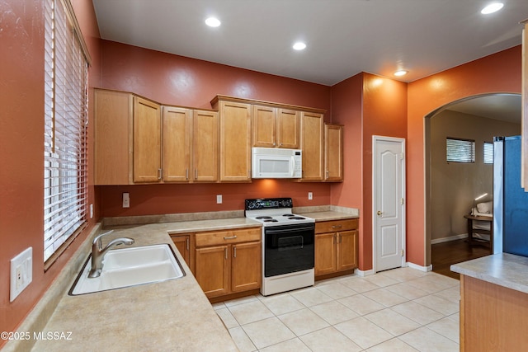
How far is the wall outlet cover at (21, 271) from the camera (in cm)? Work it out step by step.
Edge pixels: (31, 247), (11, 302)
True span ~ 19.1 cm
Span in the image = sqrt((31 - 11)**2 + (302 - 247)**2) = 59 px
Focal length ~ 260 px
Depth = focal length * true span / span in the image = 260 * 19.1 / 59 = 84.2 cm
